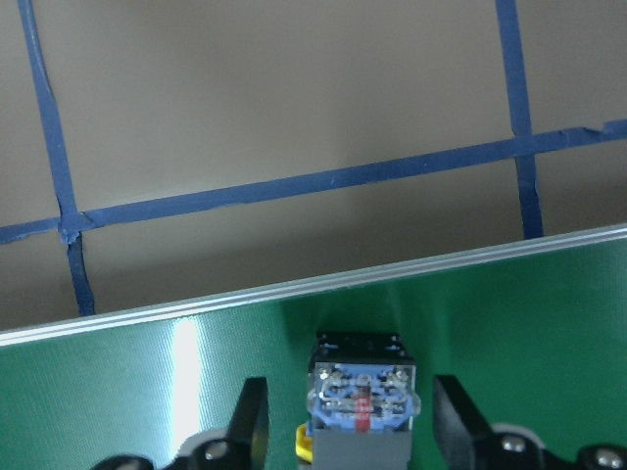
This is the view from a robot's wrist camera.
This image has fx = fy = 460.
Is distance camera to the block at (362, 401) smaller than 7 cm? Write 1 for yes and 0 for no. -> 0
